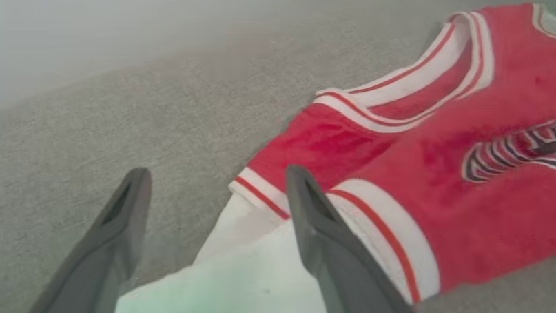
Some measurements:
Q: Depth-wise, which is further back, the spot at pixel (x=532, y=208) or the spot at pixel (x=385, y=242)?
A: the spot at pixel (x=532, y=208)
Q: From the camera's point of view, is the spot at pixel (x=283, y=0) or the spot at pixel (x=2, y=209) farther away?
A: the spot at pixel (x=283, y=0)
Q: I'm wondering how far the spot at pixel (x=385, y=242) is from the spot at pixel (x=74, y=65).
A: about 39.3 cm
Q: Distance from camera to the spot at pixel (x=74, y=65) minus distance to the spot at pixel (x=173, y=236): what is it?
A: about 19.3 cm
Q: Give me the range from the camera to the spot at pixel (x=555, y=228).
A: about 16.6 cm
